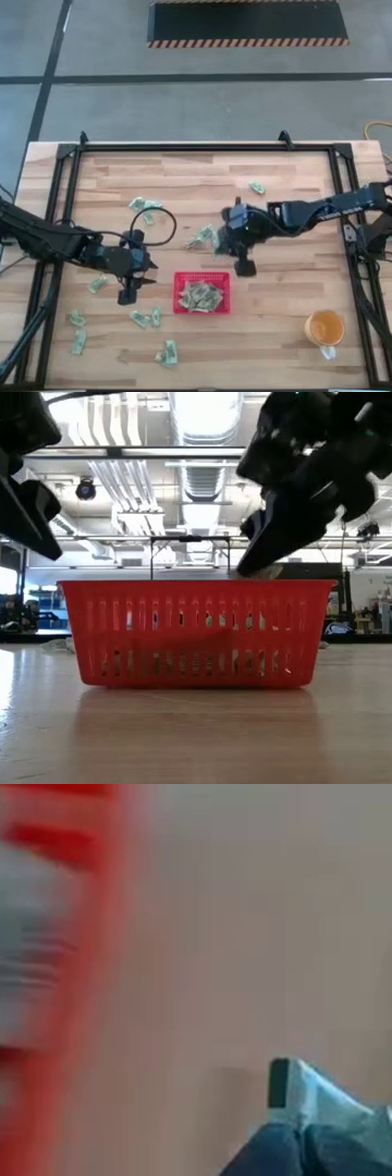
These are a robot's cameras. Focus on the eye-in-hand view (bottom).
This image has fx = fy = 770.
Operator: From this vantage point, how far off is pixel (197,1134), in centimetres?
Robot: The camera is 19.6 centimetres from pixel (197,1134).
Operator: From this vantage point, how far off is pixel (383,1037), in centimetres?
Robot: The camera is 20.4 centimetres from pixel (383,1037).
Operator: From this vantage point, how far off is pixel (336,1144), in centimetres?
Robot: The camera is 9.5 centimetres from pixel (336,1144).
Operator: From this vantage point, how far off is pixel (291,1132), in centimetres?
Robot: The camera is 10.3 centimetres from pixel (291,1132).
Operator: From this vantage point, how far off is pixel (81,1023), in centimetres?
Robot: The camera is 21.2 centimetres from pixel (81,1023).
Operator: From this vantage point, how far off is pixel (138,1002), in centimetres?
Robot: The camera is 21.4 centimetres from pixel (138,1002).
